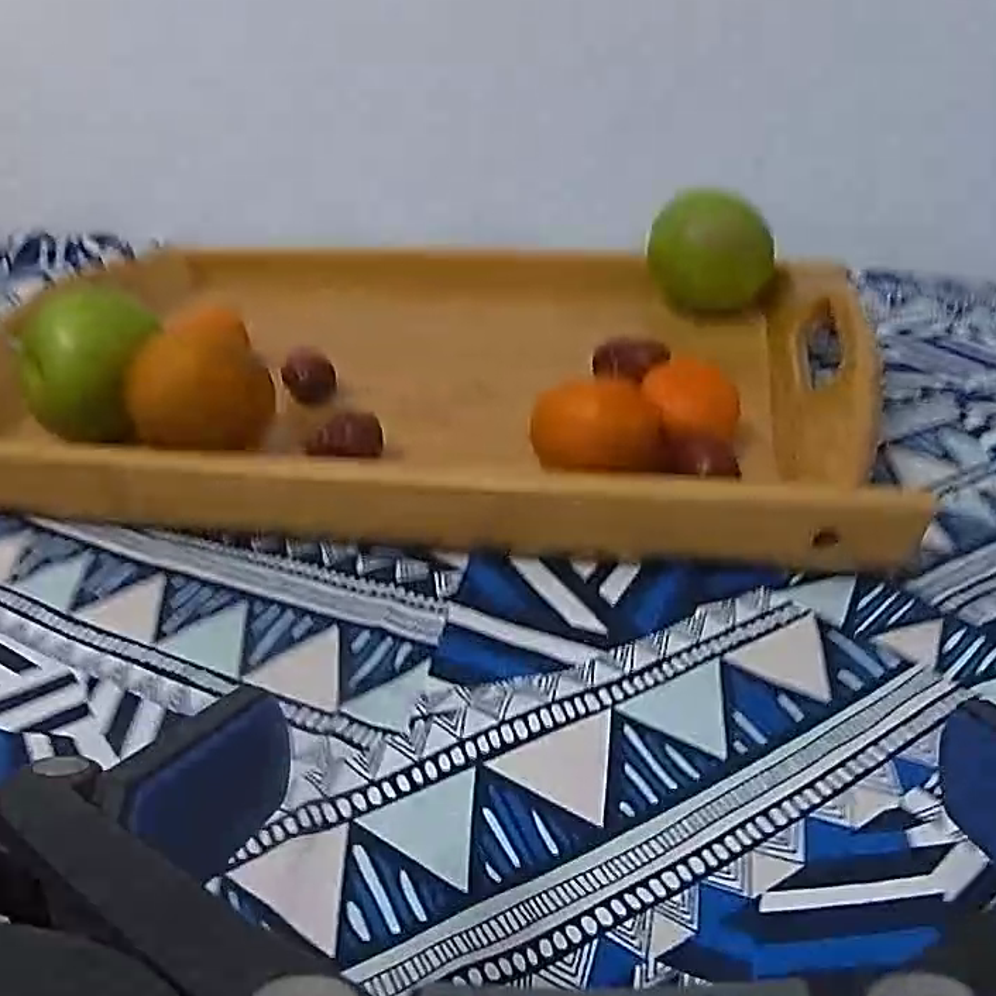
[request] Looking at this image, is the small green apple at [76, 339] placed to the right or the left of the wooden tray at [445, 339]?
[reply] left
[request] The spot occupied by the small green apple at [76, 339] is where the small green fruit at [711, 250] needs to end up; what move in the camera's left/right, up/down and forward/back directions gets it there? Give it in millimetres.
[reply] 231 mm left, 50 mm down and 133 mm back
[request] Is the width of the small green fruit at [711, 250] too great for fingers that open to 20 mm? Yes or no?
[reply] yes
